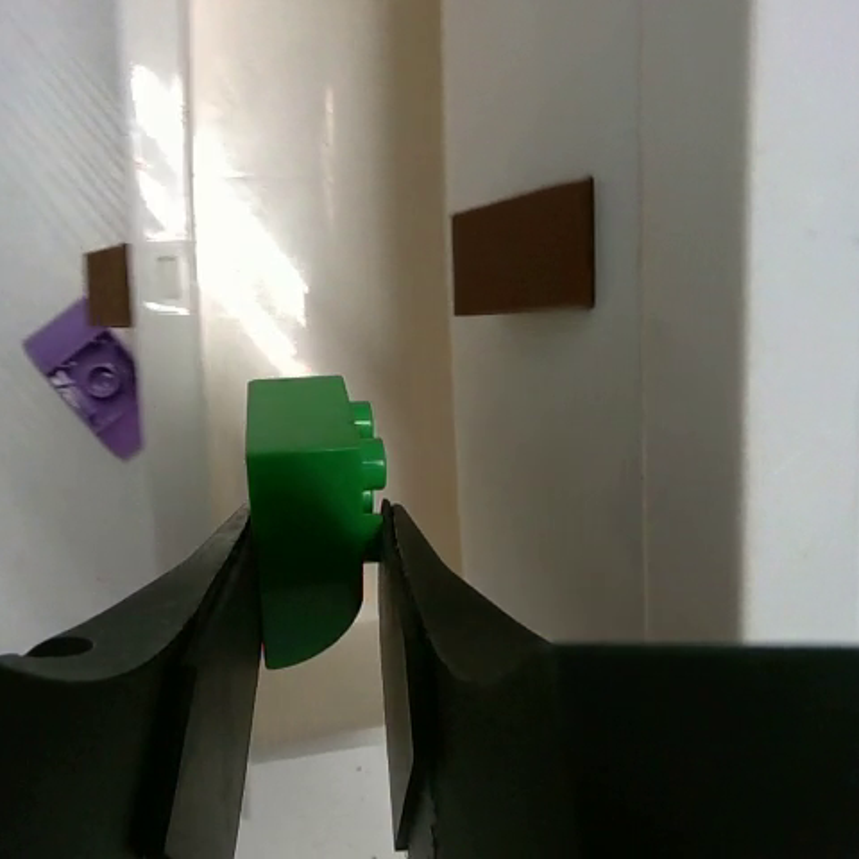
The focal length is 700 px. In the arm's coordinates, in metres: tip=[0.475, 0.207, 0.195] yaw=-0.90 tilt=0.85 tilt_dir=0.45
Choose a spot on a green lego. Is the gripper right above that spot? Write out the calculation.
Green lego: pixel (315, 457)
Where the gripper would land: (325, 518)
Error right in the picture ≈ -0.007 m
Error up in the picture ≈ 0.016 m
Picture right, in the arm's axes = (cos(yaw), sin(yaw)) = (cos(-0.90), sin(-0.90)) = (0.622, -0.783)
Picture up, in the arm's axes = (-sin(yaw), cos(yaw)) = (0.783, 0.622)
Move = error right × picture right + error up × picture up = -0.007 × (0.622, -0.783) + 0.016 × (0.783, 0.622) = (0.008, 0.015) m
New position = tip + move = (0.475, 0.207) + (0.008, 0.015) = (0.483, 0.222) m
Distance to move = √(0.008² + 0.015²) = 0.017 m
Lined up (within 0.02 m)? 0.017 < 0.02, so yes
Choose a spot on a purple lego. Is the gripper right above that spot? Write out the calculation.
Purple lego: pixel (90, 367)
Where the gripper would land: (325, 518)
Error right in the picture ≈ -0.065 m
Error up in the picture ≈ 0.036 m
Picture right, in the arm's axes = (cos(yaw), sin(yaw)) = (cos(-0.90), sin(-0.90)) = (0.622, -0.783)
Picture up, in the arm's axes = (-sin(yaw), cos(yaw)) = (0.783, 0.622)
Move = error right × picture right + error up × picture up = -0.065 × (0.622, -0.783) + 0.036 × (0.783, 0.622) = (-0.012, 0.073) m
New position = tip + move = (0.475, 0.207) + (-0.012, 0.073) = (0.463, 0.280) m
Distance to move = √((-0.012)² + 0.073²) = 0.074 m
Lined up (within 0.02 m)? 0.074 ≥ 0.02, so no
